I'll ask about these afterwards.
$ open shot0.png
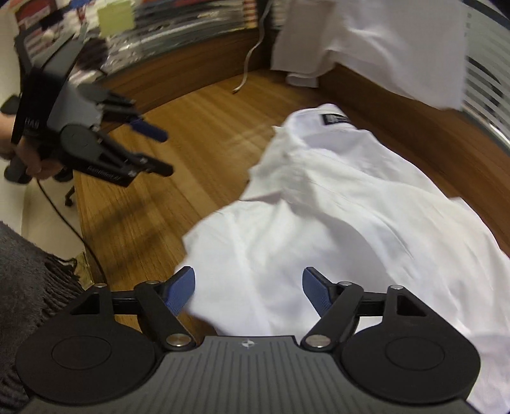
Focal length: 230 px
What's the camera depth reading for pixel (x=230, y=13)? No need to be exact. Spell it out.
forty-two centimetres
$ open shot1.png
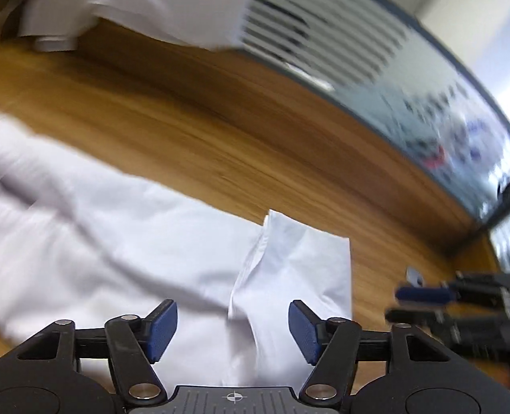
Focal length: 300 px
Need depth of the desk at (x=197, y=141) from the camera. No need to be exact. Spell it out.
forty-seven centimetres
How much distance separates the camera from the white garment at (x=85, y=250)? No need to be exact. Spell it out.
twenty-four centimetres
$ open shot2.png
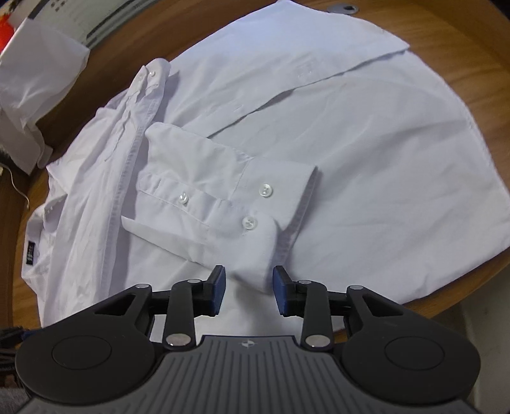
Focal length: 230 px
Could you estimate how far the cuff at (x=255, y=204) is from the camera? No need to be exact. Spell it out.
eighteen centimetres
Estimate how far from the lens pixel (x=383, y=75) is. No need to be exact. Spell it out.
nineteen centimetres
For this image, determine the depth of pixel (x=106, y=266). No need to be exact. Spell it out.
twenty-five centimetres
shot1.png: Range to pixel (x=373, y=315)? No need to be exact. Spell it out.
forty-one centimetres
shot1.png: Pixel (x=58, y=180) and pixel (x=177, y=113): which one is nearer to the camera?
pixel (x=58, y=180)
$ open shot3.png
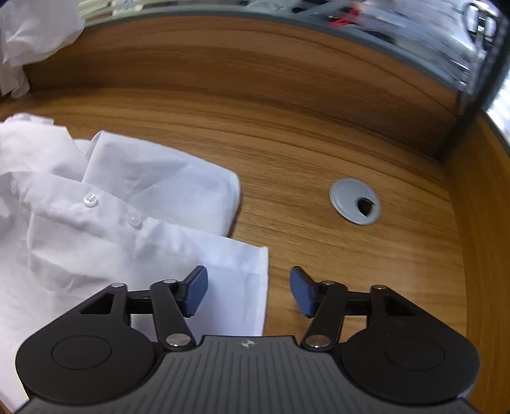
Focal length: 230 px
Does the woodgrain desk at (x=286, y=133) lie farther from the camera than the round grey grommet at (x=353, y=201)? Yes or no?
yes
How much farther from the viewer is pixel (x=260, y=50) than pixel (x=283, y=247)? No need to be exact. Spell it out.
seven centimetres
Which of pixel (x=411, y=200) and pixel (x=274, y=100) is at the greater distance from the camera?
pixel (x=274, y=100)
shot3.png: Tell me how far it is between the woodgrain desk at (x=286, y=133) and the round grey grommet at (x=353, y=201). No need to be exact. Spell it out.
twelve centimetres
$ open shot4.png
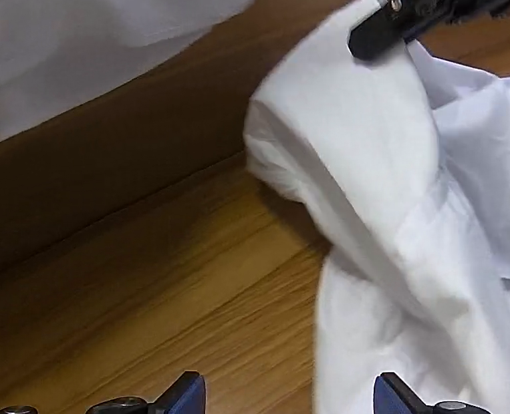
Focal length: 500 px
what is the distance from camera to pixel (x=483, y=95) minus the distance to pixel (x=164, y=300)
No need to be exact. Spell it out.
five centimetres
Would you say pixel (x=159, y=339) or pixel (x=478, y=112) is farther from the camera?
pixel (x=478, y=112)
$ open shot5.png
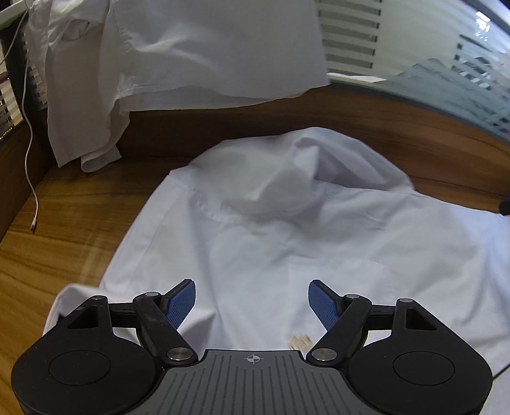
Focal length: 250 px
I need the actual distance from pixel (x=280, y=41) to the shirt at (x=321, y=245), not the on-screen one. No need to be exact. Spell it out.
twenty-two centimetres
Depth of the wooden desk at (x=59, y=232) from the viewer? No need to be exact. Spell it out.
twenty-six centimetres
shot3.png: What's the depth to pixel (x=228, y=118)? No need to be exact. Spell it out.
twenty-nine centimetres
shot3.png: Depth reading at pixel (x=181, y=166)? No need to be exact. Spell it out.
twenty centimetres
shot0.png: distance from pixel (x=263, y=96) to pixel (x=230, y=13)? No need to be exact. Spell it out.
twenty-four centimetres
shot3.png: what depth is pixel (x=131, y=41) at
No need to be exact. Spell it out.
twenty-eight centimetres
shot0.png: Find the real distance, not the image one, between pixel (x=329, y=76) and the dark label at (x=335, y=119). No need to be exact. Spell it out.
twenty-three centimetres
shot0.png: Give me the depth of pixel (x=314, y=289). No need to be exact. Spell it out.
eleven centimetres
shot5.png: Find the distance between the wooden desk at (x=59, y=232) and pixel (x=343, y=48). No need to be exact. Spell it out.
forty-five centimetres
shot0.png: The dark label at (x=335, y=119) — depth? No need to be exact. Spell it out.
thirty-one centimetres
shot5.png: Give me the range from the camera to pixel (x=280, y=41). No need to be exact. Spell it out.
twenty-two centimetres
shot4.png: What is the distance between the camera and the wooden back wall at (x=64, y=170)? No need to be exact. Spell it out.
twenty-seven centimetres
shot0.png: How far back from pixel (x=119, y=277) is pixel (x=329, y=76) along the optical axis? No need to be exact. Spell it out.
eighteen centimetres
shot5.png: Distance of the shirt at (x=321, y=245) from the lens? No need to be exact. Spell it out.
twenty-four centimetres
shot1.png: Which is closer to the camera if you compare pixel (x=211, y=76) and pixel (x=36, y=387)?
pixel (x=36, y=387)
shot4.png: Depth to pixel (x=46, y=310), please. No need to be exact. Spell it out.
twenty-seven centimetres
